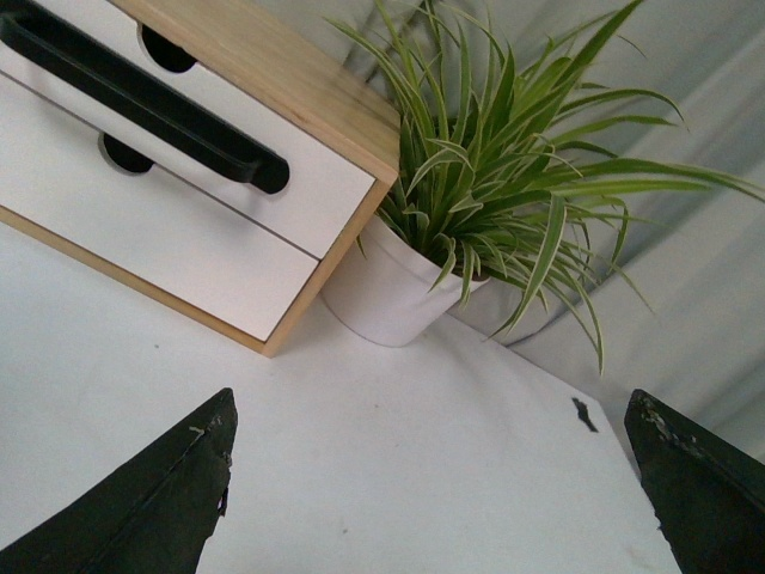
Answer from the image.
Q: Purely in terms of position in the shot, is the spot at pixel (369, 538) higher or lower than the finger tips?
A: lower
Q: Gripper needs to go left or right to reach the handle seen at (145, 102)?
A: left
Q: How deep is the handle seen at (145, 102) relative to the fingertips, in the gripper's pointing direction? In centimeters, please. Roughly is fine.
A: 24 centimetres
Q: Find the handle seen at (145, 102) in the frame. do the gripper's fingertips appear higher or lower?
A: lower
